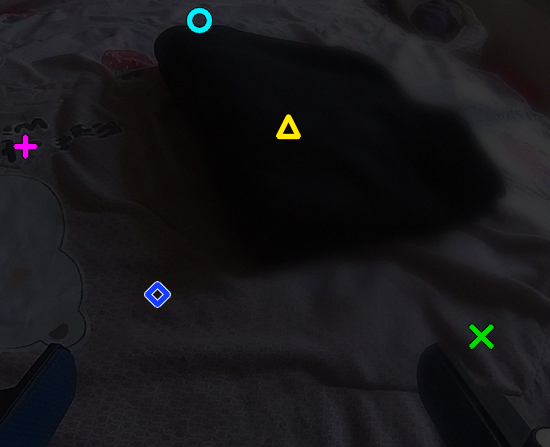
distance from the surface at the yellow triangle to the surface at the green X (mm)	168
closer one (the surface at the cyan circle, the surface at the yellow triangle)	surface at the yellow triangle
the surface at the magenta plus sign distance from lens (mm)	262
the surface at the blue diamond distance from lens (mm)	197
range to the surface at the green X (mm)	224
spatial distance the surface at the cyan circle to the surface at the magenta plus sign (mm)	365
